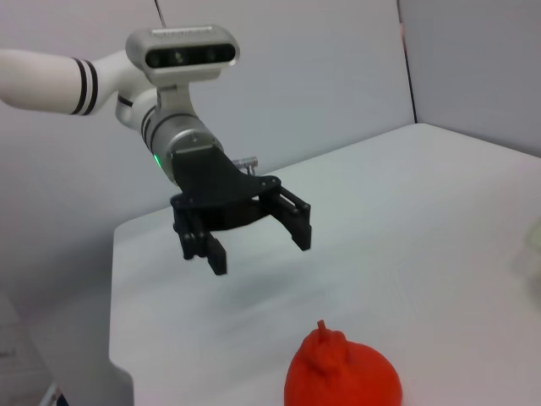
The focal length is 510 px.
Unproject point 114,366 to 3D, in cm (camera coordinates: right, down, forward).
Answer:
(-16.1, 16.3, 51.6)

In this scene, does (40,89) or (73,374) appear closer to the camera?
(40,89)

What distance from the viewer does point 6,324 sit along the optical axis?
1.380 metres

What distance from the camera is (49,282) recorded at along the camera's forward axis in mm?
884

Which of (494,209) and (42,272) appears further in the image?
(42,272)

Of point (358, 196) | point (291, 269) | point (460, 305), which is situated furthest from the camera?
point (358, 196)

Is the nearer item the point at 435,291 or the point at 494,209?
the point at 435,291

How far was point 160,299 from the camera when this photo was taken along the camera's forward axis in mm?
611

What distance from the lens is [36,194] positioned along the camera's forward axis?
0.828 meters

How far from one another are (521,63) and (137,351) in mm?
597

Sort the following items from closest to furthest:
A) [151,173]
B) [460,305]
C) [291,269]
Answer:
[460,305], [291,269], [151,173]

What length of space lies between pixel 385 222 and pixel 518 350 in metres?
0.267

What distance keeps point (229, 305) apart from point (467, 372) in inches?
10.17

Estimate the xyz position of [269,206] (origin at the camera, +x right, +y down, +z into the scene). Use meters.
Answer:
(-0.005, 0.002, 0.392)

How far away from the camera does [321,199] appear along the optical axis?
762 millimetres

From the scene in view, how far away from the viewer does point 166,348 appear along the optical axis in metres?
0.519

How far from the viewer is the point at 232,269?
2.074 feet

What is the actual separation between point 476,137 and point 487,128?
35mm

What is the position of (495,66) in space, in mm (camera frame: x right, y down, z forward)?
(311, -195, 731)

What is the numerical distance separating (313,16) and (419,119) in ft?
0.920

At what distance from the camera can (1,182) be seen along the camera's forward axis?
808mm

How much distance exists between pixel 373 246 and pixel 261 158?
37.9cm

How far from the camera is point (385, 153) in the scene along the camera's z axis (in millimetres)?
865
